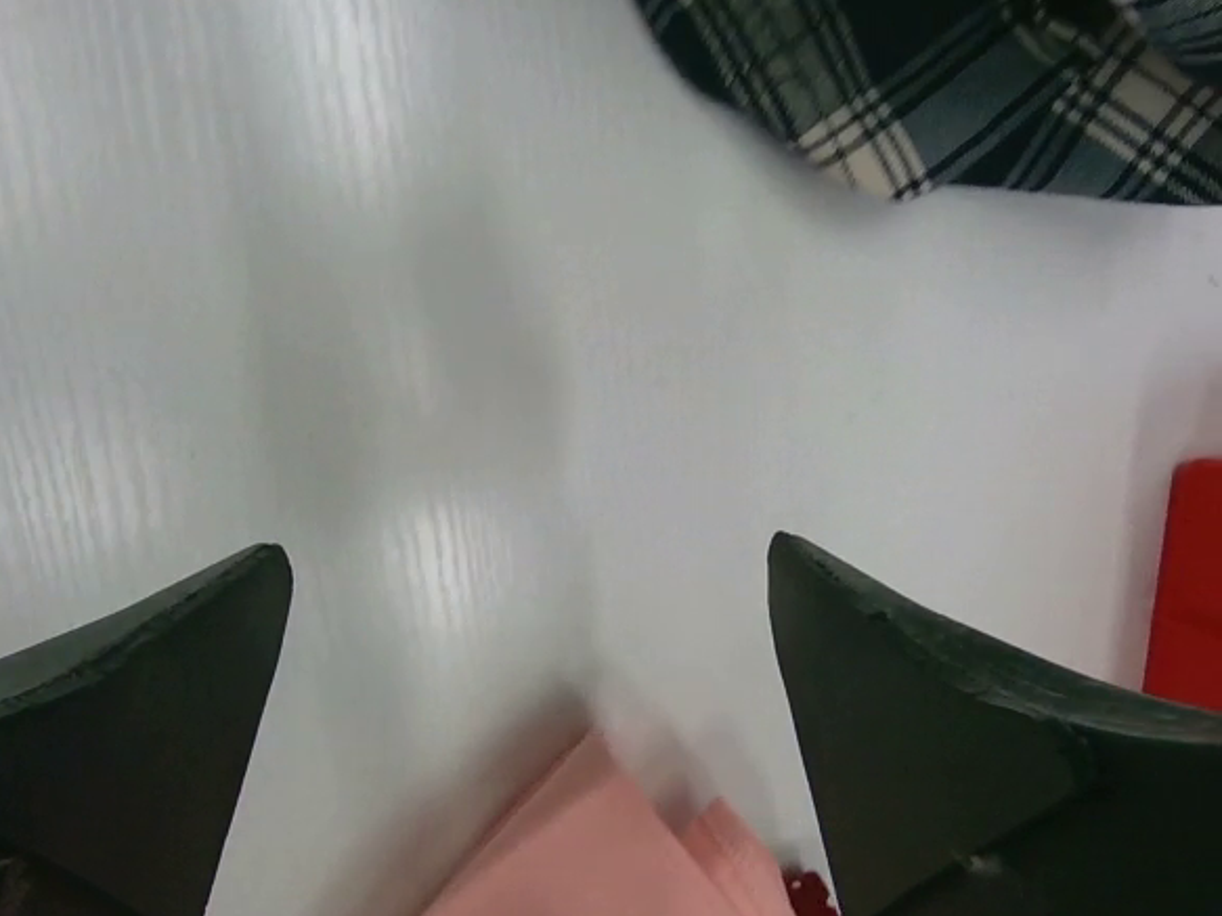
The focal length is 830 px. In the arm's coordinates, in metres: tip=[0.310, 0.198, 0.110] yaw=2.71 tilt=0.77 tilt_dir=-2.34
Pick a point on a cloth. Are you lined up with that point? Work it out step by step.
Cloth: pixel (581, 870)
Spot straight below the gripper: (447, 482)
Gap right in the picture ≈ 0.028 m
Gap up in the picture ≈ -0.103 m
Picture right, in the arm's axes = (cos(yaw), sin(yaw)) = (cos(2.71), sin(2.71)) = (-0.908, 0.418)
Picture up, in the arm's axes = (-sin(yaw), cos(yaw)) = (-0.418, -0.908)
Move = gap right × picture right + gap up × picture up = 0.028 × (-0.908, 0.418) + (-0.103) × (-0.418, -0.908) = (0.018, 0.105) m
Target = tip + move = (0.310, 0.198) + (0.018, 0.105) = (0.328, 0.303) m
Length of the move = √(0.018² + 0.105²) = 0.107 m
Lined up (within 0.02 m)? 0.107 ≥ 0.02, so no
